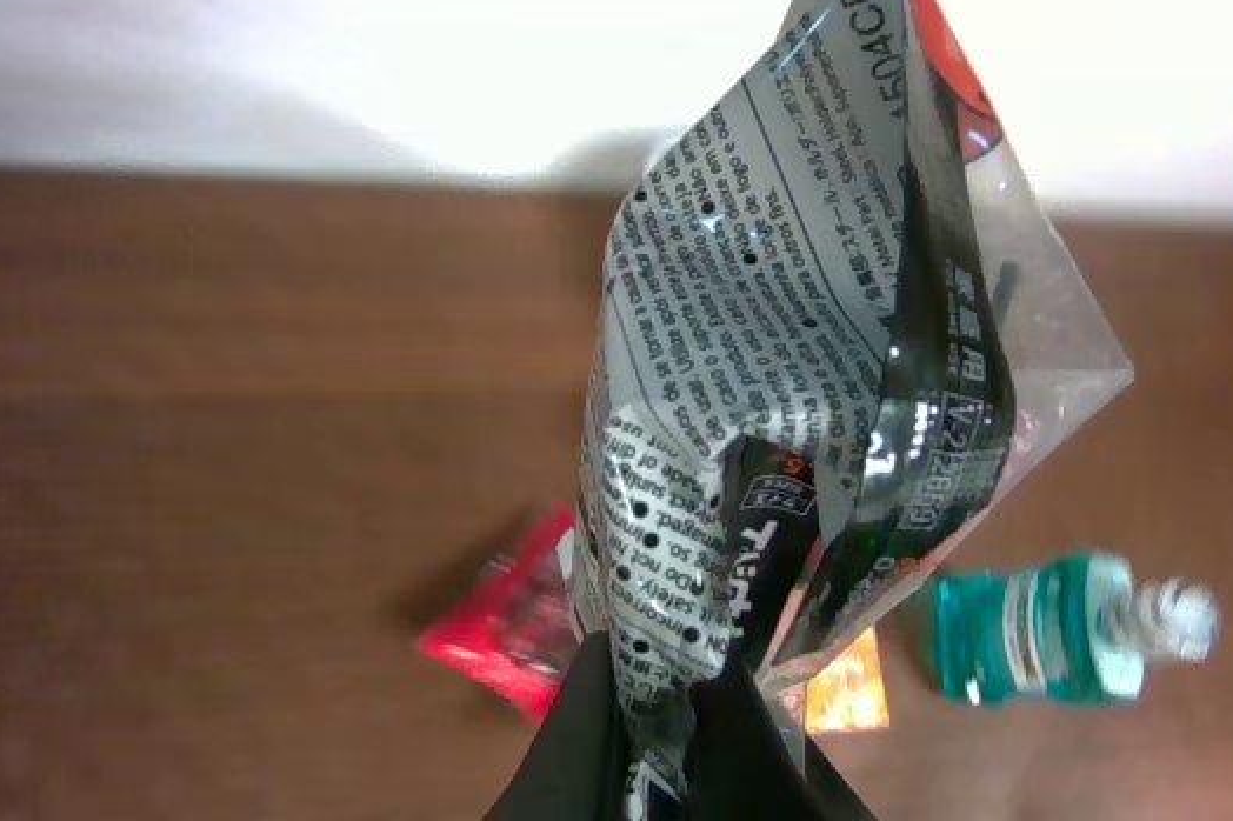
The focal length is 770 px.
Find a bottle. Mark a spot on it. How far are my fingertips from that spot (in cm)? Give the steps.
Where the fingertips would meet: pixel (657, 670), depth ~ 9.5 cm
Bottle: pixel (1048, 631), depth ~ 39.1 cm
Forward = object depth - fingertip depth = 39.1 - 9.5 = 29.6 cm
Right of the fingertips ~ 19.8 cm
Down from the fingertips ~ 8.6 cm
Total distance = sqrt(forward**2 + right**2 + down**2) = sqrt(29.6**2 + 19.8**2 + 8.6**2) = 36.6 cm
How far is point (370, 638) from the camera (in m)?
0.416
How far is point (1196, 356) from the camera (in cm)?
63.3
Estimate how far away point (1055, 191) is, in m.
0.618
